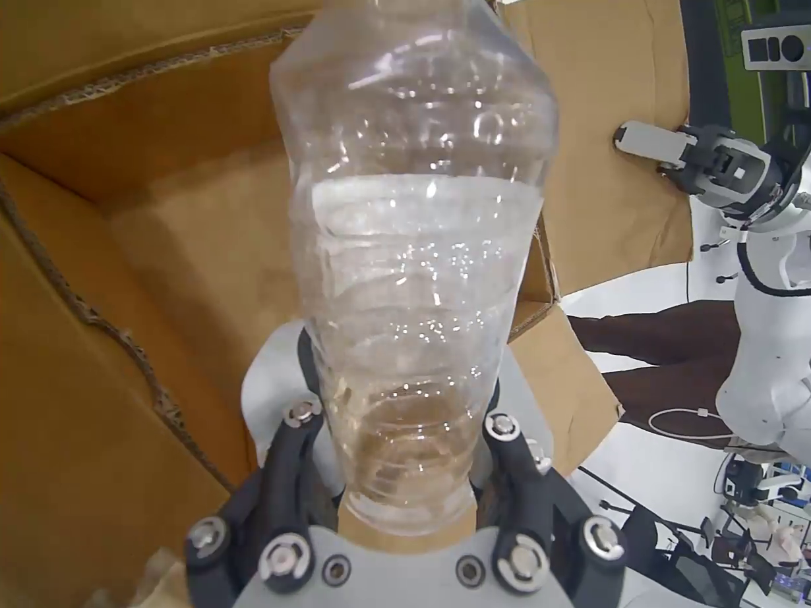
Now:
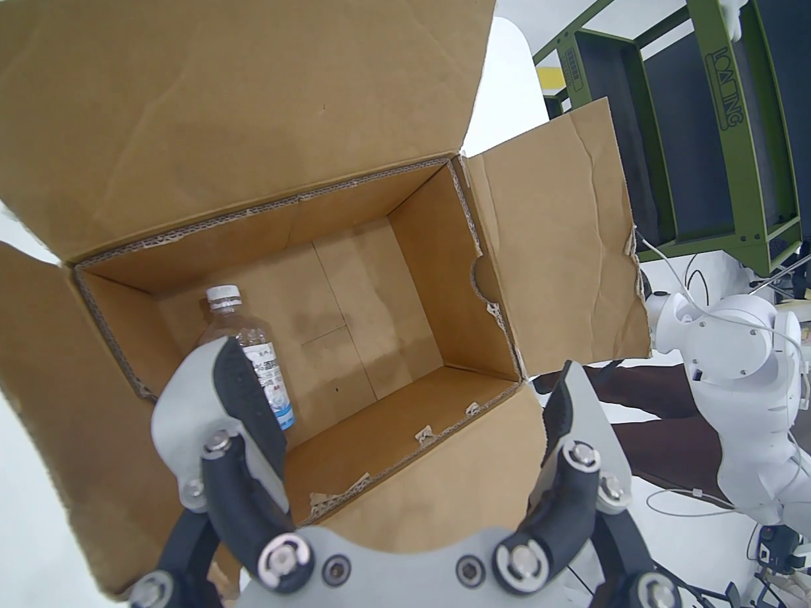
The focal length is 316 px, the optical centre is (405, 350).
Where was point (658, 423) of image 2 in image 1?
[646, 369]
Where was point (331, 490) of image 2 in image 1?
hidden
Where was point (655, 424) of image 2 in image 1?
[643, 370]
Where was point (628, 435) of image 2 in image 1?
[618, 381]
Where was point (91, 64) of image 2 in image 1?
out of view
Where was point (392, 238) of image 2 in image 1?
hidden
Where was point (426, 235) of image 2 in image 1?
hidden
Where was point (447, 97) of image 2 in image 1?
out of view
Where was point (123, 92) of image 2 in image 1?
out of view
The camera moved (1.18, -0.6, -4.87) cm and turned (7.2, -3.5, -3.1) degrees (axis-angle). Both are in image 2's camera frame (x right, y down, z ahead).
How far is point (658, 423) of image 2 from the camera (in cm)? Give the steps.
In image 1: (646, 369)
Lens distortion: too large to triangulate
Depth by eye ≈ 80.0 cm
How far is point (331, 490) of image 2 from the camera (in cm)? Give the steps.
In image 1: hidden, so can't triangulate
Depth by eye ≈ 27.2 cm
